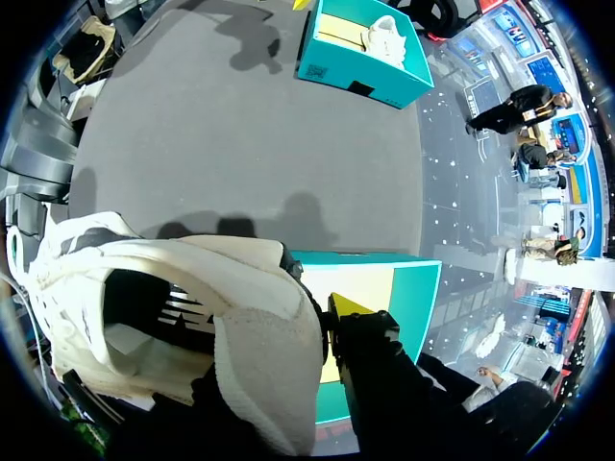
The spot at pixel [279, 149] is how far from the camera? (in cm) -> 39.2 cm
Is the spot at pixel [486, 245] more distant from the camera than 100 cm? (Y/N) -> N
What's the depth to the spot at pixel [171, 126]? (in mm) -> 329 mm
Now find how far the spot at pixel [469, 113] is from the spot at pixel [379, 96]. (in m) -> 0.528 m
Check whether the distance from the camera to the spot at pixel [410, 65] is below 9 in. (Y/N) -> N
